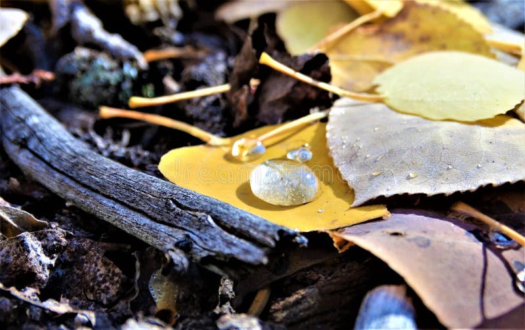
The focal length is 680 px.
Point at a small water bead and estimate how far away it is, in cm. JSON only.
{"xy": [284, 182], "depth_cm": 8.6}
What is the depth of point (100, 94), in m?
0.118
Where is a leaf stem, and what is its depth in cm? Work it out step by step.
Pixel: (164, 123)
Opposite edges: (98, 107), (231, 141)
Size in the image = sqrt((231 - 98)^2 + (141 - 107)^2) = 137 px
Physical size ≈ 2.1 cm
Depth = focal length * physical size / size in the image = 680 * 2.1 / 137 = 10.4 cm
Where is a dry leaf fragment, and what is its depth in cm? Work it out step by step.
Pixel: (237, 189)
Opposite edges: (161, 160), (385, 207)
Size in the image = sqrt((385 - 161)^2 + (207 - 160)^2) = 229 px
Physical size ≈ 3.1 cm
Depth = focal length * physical size / size in the image = 680 * 3.1 / 229 = 9.2 cm
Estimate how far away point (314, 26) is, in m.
0.129
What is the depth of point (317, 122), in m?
0.104
